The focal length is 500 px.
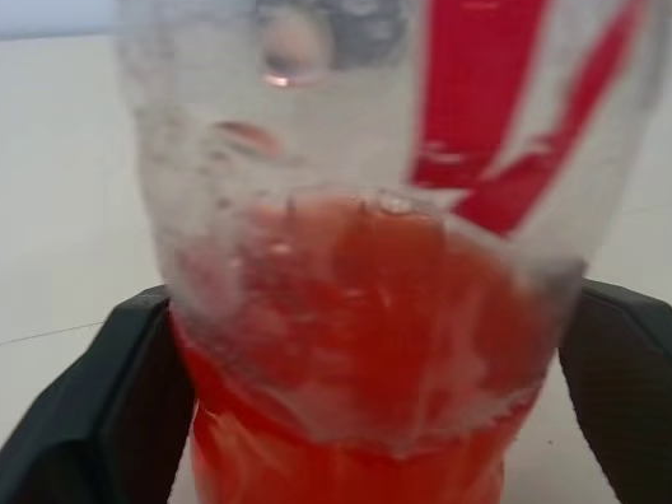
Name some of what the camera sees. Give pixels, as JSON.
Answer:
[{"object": "red drink", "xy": [349, 424]}]

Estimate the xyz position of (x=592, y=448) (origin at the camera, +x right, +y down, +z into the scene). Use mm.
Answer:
(41, 31, 79)

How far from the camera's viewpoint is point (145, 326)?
0.231 ft

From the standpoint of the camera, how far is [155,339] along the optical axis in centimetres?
7.1

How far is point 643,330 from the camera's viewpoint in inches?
2.74

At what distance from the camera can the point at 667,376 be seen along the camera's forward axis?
0.065 metres

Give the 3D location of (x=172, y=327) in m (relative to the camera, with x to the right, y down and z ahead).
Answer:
(-0.025, 0.012, 0.076)

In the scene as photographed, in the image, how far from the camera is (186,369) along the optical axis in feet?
0.262

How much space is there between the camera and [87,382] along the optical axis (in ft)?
0.203

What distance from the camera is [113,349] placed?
67mm

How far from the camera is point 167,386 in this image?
2.90 inches
